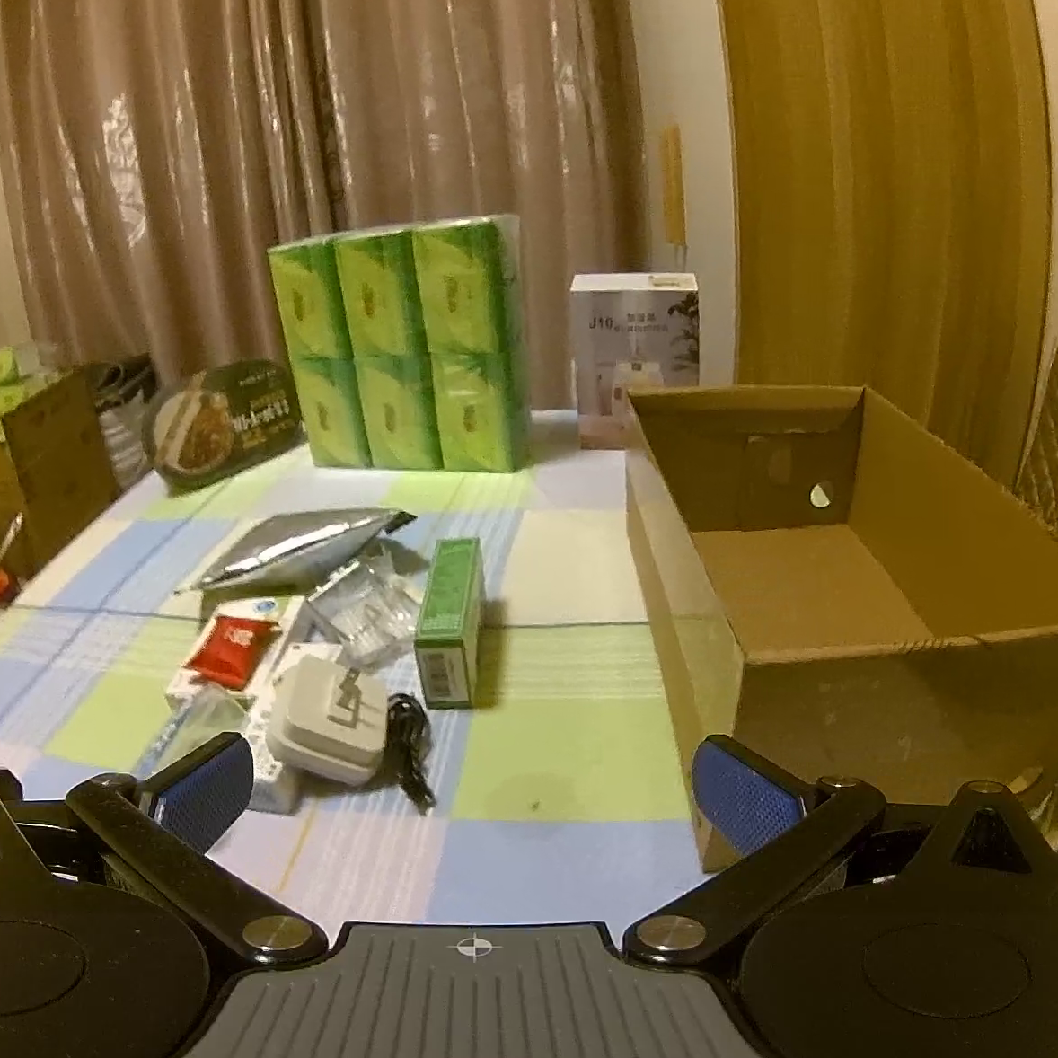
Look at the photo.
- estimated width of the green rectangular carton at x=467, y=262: 9.3 centimeters
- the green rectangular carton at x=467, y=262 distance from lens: 58.1 centimeters
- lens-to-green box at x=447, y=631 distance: 38.2 centimeters
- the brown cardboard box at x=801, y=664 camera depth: 21.5 centimeters
